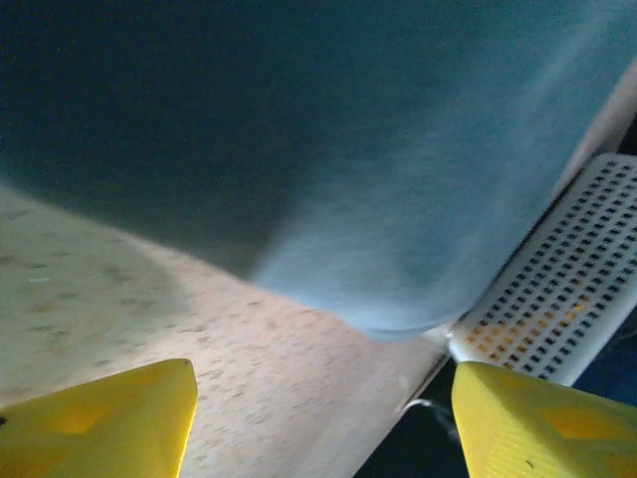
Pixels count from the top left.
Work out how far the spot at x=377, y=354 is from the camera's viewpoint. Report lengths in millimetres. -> Depth: 262 millimetres.
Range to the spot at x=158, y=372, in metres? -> It's about 0.081 metres away.
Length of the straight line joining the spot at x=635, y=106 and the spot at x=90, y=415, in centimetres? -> Approximately 58.2 centimetres.
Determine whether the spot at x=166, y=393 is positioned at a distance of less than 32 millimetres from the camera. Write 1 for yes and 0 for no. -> 0
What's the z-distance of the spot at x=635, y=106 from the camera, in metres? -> The depth is 0.443 metres.
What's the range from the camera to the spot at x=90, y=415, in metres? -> It's roughly 0.072 metres from the lens.
